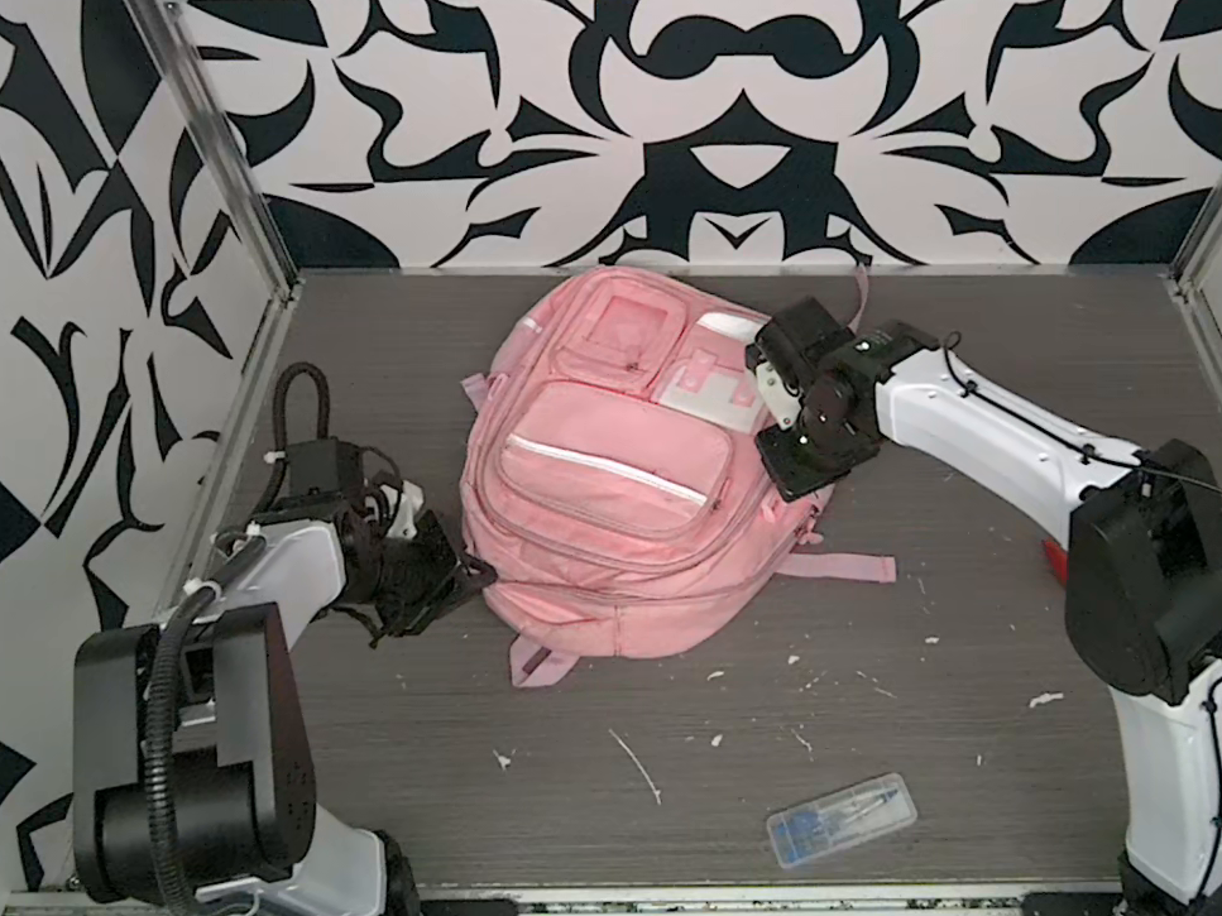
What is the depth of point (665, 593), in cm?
87.4
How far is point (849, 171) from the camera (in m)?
1.178
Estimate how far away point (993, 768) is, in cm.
84.8
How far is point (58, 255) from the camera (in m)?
0.856
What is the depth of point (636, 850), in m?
0.808
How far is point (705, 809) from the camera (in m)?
0.828
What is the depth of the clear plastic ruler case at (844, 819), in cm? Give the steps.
Endpoints: (770, 845), (917, 793)
Real size: about 13.4 cm
Size in pixels = sqrt((917 - 770)^2 + (845 - 793)^2) = 156 px
Focal length: about 960 px
Depth = focal length * real size / size in pixels = 960 * 13.4 / 156 = 82.5 cm
